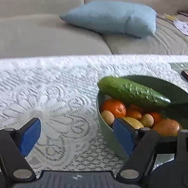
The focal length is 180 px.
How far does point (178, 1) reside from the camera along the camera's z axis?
1324 mm

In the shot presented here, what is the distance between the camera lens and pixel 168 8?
4.360 ft

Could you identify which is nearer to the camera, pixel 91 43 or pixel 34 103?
pixel 34 103

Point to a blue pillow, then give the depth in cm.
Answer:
(112,17), 75.8 cm

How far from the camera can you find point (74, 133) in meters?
0.344

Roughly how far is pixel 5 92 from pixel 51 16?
0.694 meters

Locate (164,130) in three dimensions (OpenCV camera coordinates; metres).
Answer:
(0.120, 0.063, 0.292)

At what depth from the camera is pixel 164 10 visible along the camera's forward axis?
4.353ft

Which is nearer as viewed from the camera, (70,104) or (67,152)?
(67,152)

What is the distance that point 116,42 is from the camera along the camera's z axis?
30.42 inches

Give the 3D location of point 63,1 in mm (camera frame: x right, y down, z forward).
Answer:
(-206, -635, 1133)

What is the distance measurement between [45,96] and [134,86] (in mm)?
213

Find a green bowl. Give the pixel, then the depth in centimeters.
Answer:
[182, 92], 34.4 centimeters

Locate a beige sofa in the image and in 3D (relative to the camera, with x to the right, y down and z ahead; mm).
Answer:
[32,32], at (-276, -276, 751)

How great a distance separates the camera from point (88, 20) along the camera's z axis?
783mm

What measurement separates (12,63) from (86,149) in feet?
1.266

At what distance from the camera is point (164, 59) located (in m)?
0.653

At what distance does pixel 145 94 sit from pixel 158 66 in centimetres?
32.2

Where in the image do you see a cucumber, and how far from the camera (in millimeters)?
[132,91], 312 millimeters

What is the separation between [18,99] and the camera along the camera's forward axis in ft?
1.321

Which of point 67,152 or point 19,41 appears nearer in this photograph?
point 67,152
